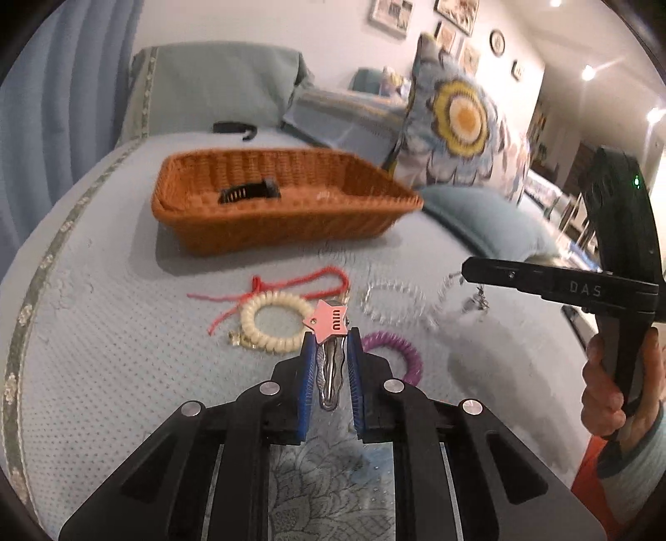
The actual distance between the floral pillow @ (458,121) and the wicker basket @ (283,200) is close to 449 millimeters.
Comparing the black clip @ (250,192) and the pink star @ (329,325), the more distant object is the black clip.
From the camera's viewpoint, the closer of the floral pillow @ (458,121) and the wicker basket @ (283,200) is the wicker basket.
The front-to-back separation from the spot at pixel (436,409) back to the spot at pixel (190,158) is 206 millimeters.
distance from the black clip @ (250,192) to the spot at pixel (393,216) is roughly 160 millimeters
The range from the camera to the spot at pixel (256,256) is 237 millimeters.
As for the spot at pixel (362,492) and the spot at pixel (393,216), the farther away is the spot at pixel (393,216).
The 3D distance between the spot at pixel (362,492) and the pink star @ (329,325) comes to 100 millimeters.
